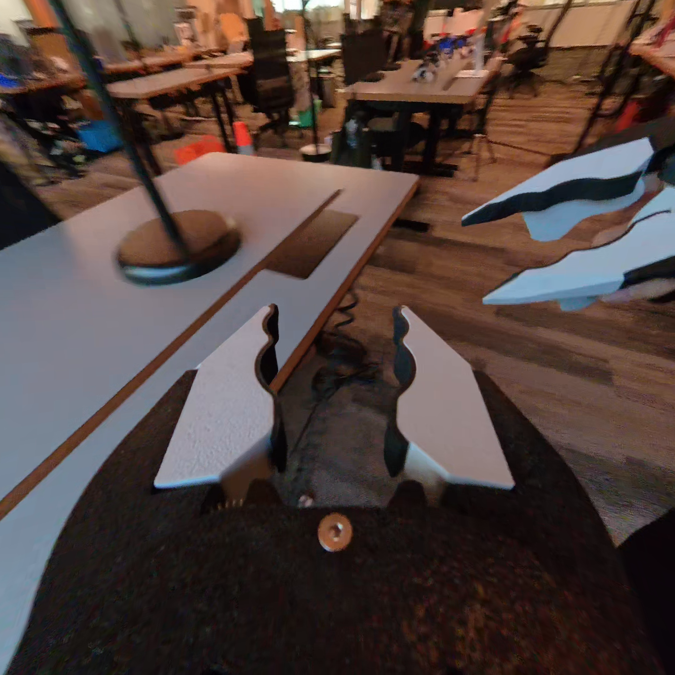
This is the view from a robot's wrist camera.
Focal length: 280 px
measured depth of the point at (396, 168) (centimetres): 190.2
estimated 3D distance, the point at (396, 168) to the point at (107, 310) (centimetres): 195.3
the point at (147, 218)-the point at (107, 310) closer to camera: point at (107, 310)
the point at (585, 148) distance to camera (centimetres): 17.9
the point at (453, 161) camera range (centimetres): 296.2
